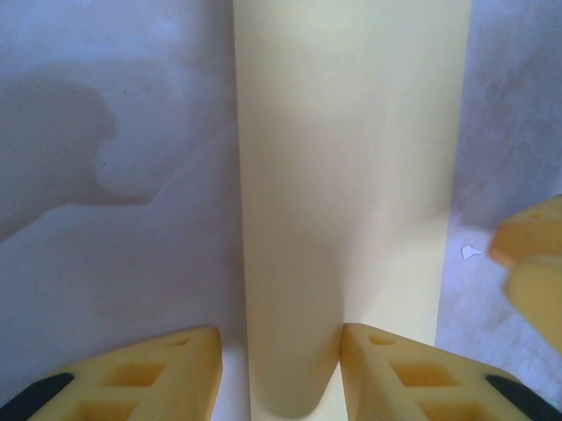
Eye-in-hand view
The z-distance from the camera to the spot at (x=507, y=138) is 146 millimetres.
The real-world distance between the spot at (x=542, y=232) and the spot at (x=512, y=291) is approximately 33 millimetres.
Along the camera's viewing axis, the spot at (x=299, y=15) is 82 millimetres out.
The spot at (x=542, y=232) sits 122 millimetres from the camera.
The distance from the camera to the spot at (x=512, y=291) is 105 millimetres.
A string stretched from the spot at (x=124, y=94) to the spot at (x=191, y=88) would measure 14 millimetres.
